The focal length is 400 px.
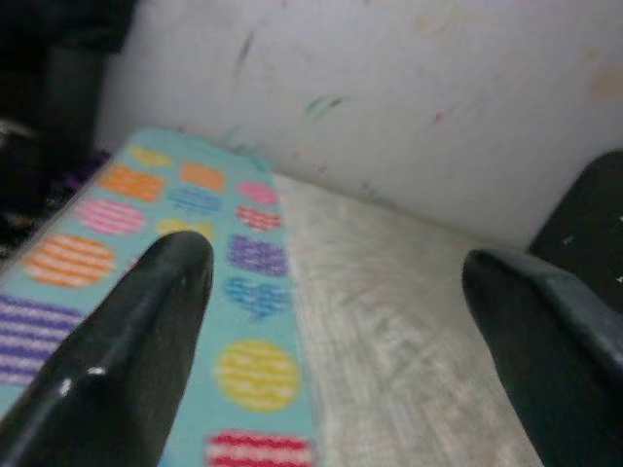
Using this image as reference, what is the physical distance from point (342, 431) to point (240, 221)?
0.561m

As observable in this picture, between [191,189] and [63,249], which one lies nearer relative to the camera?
[63,249]

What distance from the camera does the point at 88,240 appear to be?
0.695 metres

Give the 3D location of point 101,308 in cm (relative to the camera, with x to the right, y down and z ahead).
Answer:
(-3.6, 1.3, 6.5)

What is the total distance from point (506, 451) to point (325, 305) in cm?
39.7

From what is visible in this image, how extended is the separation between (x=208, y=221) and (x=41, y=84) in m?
0.482

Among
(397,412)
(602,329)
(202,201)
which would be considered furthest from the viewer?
(202,201)

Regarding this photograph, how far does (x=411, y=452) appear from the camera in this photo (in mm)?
577

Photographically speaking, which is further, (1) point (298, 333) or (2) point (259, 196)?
(2) point (259, 196)

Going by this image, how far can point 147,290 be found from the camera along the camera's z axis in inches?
2.74

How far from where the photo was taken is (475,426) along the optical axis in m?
0.678

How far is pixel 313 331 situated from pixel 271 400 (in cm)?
18.8

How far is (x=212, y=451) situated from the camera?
468 mm

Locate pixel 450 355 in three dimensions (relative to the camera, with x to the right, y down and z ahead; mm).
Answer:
(281, 259, 833)

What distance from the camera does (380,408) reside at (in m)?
0.629

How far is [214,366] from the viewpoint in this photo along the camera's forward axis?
576 mm

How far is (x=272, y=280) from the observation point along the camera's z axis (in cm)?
81.6

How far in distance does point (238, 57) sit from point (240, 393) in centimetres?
105.0

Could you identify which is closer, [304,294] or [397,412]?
[397,412]

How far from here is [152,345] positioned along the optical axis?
64 millimetres

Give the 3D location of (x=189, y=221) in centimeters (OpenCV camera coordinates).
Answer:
(-28.2, -2.5, 87.9)

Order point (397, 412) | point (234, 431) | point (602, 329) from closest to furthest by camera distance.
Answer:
point (602, 329) < point (234, 431) < point (397, 412)

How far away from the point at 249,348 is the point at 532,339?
23.57 inches
